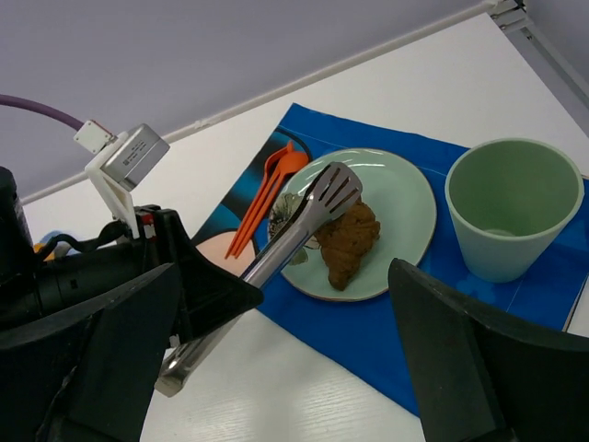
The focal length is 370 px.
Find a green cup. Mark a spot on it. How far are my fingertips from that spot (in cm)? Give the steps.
Where the fingertips would meet: at (283, 270), depth ≈ 14.9 cm
Green cup: at (511, 208), depth ≈ 33.0 cm
Ahead = object depth − fingertip depth = 33.0 − 14.9 = 18.1 cm
Right of the fingertips ≈ 20.2 cm
Down from the fingertips ≈ -3.3 cm
Straight-line distance = √(ahead² + right² + down²) = √(18.1² + 20.2² + (-3.3)²) = 27.3 cm
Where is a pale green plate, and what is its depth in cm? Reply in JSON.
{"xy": [400, 198], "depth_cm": 41.6}
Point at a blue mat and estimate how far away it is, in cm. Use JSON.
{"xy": [368, 345], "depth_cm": 36.1}
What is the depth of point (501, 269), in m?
0.31
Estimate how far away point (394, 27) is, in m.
0.56
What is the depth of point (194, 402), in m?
0.41
